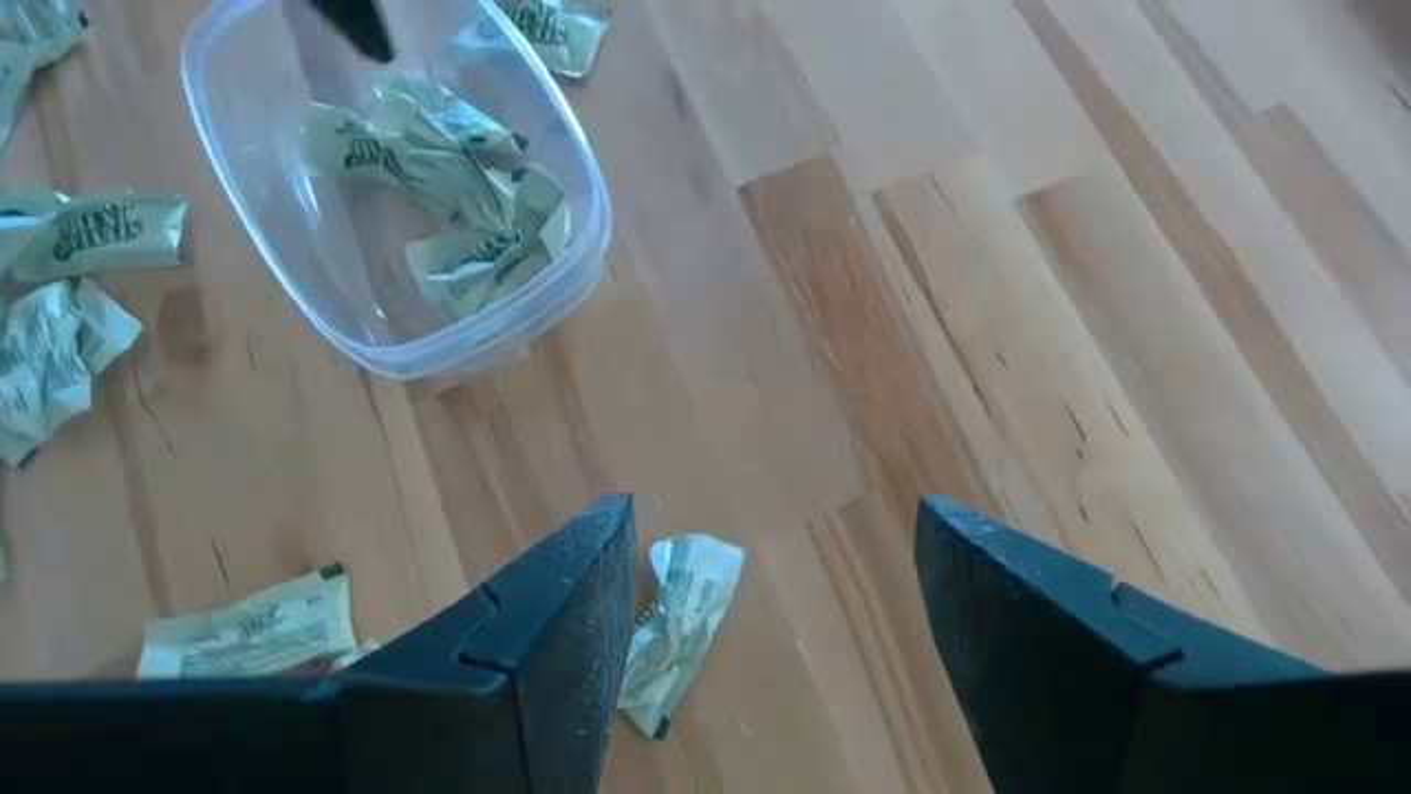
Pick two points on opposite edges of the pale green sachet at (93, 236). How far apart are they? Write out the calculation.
Actual size ≈ 2.8 cm
Endpoints: (93, 195), (93, 272)
Size in the image = 272 - 195 = 77 px
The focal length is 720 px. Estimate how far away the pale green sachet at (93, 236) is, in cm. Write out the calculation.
Depth = focal length × actual size / size in the image = 720 × 2.8 / 77 = 26.2 cm
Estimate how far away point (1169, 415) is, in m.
0.235
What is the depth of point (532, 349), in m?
0.243
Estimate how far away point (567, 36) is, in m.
0.271
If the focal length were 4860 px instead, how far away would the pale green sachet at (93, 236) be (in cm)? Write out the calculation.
Depth = focal length × actual size / size in the image = 4860 × 2.8 / 77 = 176.7 cm
